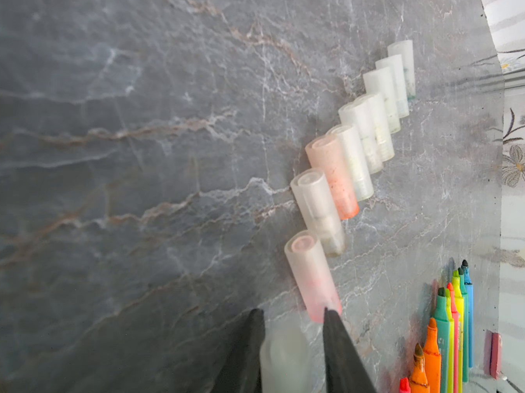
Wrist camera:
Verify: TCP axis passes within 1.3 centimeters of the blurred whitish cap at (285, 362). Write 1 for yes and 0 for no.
0
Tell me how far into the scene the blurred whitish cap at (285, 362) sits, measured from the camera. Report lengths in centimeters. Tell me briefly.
About 10.5 centimeters.
